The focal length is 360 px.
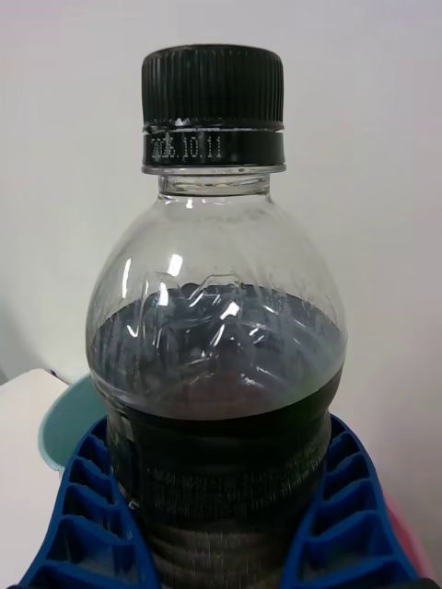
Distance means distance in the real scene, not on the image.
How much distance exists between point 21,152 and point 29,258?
0.677ft

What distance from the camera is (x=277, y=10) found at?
21.1 cm

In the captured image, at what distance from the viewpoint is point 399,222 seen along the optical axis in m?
0.215

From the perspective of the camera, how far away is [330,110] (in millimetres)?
215

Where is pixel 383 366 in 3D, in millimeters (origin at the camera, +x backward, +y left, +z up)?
(-269, -124, -52)

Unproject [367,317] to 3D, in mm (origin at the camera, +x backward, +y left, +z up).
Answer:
(-256, -107, -14)

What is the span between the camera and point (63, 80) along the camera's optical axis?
1.204 ft

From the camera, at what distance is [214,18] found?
23.8cm

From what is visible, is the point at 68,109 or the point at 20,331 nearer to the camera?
the point at 68,109

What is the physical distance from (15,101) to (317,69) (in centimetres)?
40.7

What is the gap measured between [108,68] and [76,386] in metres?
0.302

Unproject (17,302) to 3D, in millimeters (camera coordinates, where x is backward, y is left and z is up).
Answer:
(-785, 435, -11)

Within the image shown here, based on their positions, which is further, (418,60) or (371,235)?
(371,235)

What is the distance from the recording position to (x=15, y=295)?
0.782 metres

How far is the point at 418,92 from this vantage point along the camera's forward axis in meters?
0.184

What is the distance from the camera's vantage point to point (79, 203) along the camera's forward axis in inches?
17.63

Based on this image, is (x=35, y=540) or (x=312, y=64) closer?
(x=312, y=64)

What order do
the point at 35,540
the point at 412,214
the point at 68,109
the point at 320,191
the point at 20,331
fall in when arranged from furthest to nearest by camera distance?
the point at 20,331, the point at 35,540, the point at 68,109, the point at 320,191, the point at 412,214

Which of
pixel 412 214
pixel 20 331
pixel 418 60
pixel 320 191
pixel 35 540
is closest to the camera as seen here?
pixel 418 60

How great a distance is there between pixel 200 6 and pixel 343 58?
0.365ft

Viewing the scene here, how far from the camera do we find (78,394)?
36.7 centimetres

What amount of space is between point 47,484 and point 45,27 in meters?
0.590

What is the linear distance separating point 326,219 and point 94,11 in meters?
0.265
